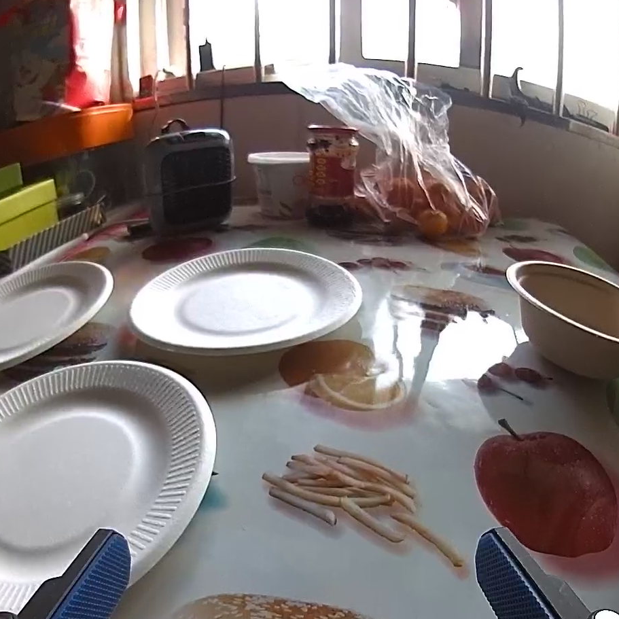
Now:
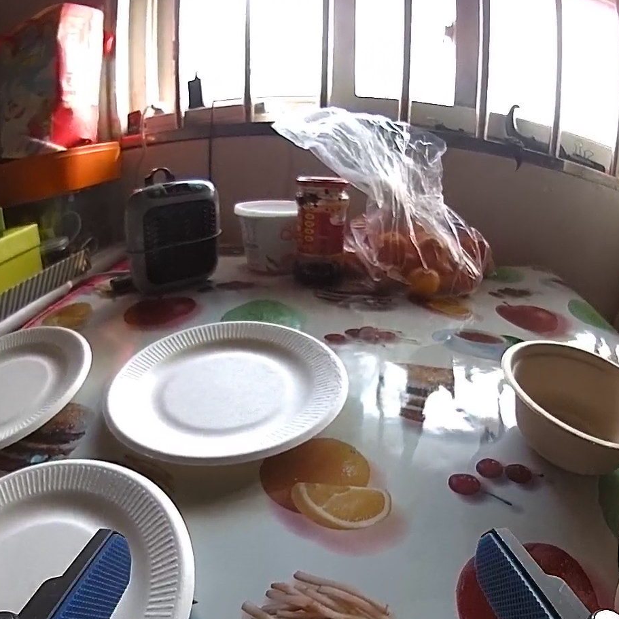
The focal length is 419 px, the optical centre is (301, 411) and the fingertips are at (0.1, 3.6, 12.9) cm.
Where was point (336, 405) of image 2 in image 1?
[350, 308]
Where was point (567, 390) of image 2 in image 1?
[570, 306]
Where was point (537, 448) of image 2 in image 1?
[544, 352]
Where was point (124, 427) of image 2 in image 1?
[148, 331]
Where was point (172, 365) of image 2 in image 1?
[193, 284]
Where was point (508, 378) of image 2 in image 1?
[514, 288]
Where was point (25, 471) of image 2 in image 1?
[47, 375]
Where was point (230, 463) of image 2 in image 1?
[251, 353]
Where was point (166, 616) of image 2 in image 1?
[184, 487]
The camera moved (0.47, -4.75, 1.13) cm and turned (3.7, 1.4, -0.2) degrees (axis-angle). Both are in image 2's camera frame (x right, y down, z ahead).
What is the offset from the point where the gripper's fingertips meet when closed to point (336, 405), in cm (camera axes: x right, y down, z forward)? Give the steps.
Match in image 1: (350, 308)
Lens distortion: small
Without the rotation = (350, 308) rotated by (-3.7, -1.4, 0.2) degrees = (339, 337)
Disparity in y = 337 - 405 = -68 px
Pixels from centre = 337 - 411 = -74 px
Depth = (focal length * move down - pixels from centre * move ahead) / disparity = (419 * (-4.75) - (-74) * 1.13) / (-68) = (-1990.25 - (-83.62)) / (-68) = -1906.63 / (-68) = 28.0 cm
Right of the camera = (x - centre x) * depth / focal length = (336 - 301) * 28.0 / 419 = 2.3 cm
Down from the camera = (y - centre y) * depth / focal length = (405 - 411) * 28.0 / 419 = -0.4 cm
From the fingertips = (right, down, depth) - fingertips = (2.3, -0.4, 28.0) - (0.1, 3.6, 12.9) = (2.2, -4.0, 15.1) cm
Between the fingers? no
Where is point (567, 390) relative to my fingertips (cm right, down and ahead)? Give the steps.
Match in image 1: (570, 306)
Lens distortion: too large to triangulate
Depth ~ 28.1 cm
Right of the camera ~ 20.9 cm
Down from the camera ~ -1.7 cm
From the fingertips = (right, down, depth) - fingertips = (20.9, -1.7, 28.1) - (0.1, 3.6, 12.9) = (20.8, -5.3, 15.2) cm
Between the fingers? no
